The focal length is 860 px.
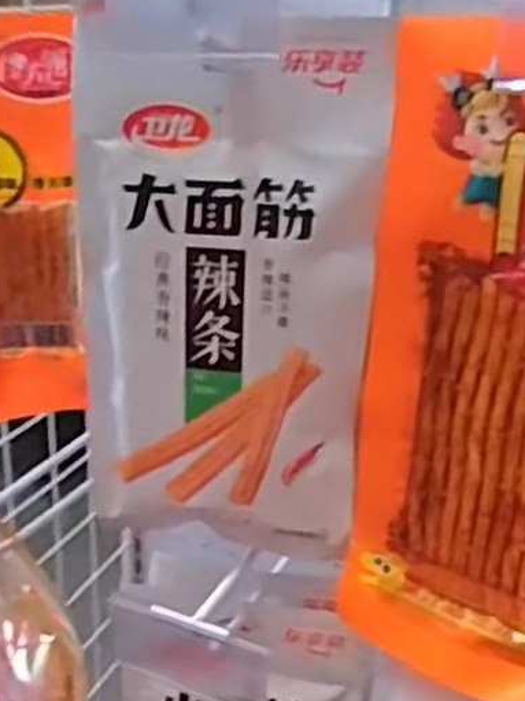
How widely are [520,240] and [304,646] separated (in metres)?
0.233

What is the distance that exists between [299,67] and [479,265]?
0.102 metres

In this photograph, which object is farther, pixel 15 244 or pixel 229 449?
pixel 15 244

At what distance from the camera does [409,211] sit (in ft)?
1.126

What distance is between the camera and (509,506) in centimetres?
34.8

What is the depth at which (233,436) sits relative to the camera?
0.382 m

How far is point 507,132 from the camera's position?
311 millimetres

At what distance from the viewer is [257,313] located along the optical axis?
1.182ft

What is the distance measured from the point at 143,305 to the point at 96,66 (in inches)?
3.87

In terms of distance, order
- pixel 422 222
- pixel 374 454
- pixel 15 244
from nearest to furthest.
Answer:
pixel 422 222
pixel 374 454
pixel 15 244

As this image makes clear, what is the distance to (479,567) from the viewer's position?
1.191 ft

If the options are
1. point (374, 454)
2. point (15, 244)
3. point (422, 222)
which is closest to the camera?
point (422, 222)

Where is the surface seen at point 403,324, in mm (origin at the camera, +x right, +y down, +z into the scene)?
(57, -11, 358)

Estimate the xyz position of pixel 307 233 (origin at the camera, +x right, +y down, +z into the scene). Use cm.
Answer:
(1.8, -4.7, 34.8)

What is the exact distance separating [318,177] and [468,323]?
8.2cm

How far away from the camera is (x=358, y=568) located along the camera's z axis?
0.397 meters

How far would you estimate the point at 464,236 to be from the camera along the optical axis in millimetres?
333

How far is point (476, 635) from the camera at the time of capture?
1.211ft

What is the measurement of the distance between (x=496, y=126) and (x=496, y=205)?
0.090 ft

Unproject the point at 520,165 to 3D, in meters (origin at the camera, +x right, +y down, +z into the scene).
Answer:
(0.090, -0.065, 0.311)

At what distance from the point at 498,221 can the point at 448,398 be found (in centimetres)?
7.4

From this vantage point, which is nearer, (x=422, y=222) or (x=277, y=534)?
(x=422, y=222)

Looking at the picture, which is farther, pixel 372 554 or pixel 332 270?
pixel 372 554
